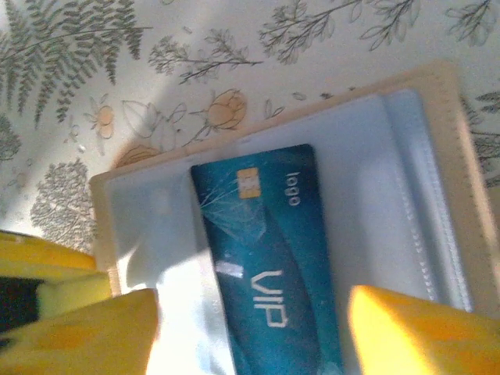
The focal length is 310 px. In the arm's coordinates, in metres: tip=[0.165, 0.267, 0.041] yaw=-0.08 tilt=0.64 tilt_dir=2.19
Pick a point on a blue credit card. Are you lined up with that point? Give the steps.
Blue credit card: at (266, 258)
Where the gripper would land if lowered vertically: (279, 286)
Error right in the image ~ -0.005 m
Error up in the image ~ 0.010 m
Image right, in the arm's axes = (cos(yaw), sin(yaw)) = (cos(-0.08), sin(-0.08)) = (0.997, -0.080)
Image up, in the arm's axes = (-sin(yaw), cos(yaw)) = (0.080, 0.997)
Move = error right * image right + error up * image up = -0.005 * (0.997, -0.080) + 0.010 * (0.080, 0.997) = (-0.004, 0.010) m
New position = tip + move = (0.165, 0.267) + (-0.004, 0.010) = (0.161, 0.277) m
Distance to move = sqrt((-0.004)**2 + 0.010**2) = 0.011 m
Lined up (within 0.02 m)? 0.011 < 0.02, so yes
